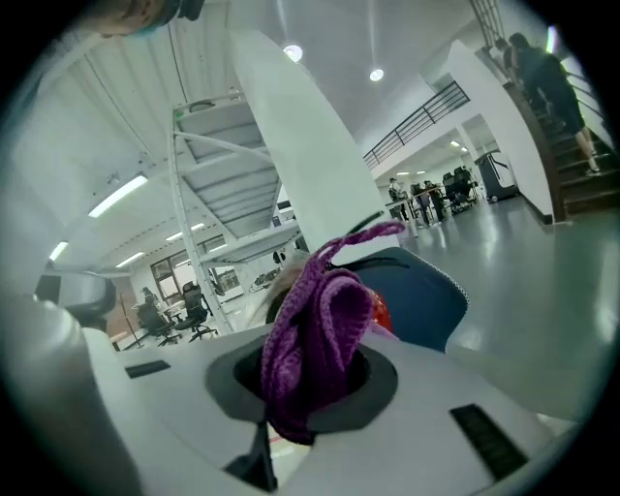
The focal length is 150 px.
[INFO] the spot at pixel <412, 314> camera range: 0.29 meters
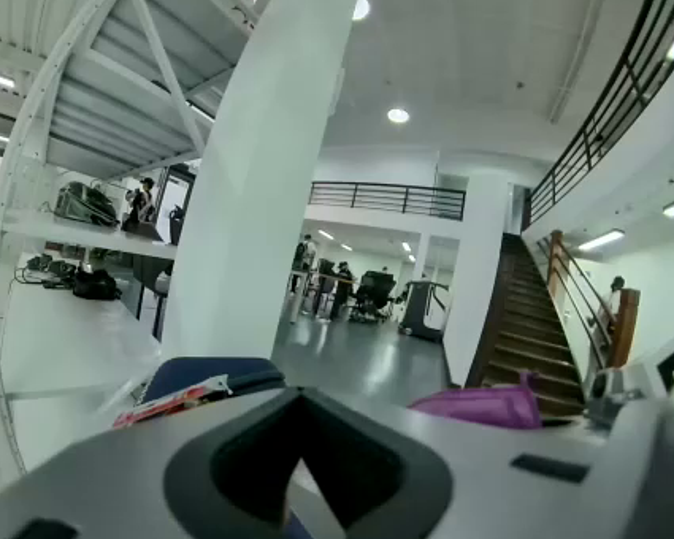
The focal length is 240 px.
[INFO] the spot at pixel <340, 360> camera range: 2.34 meters
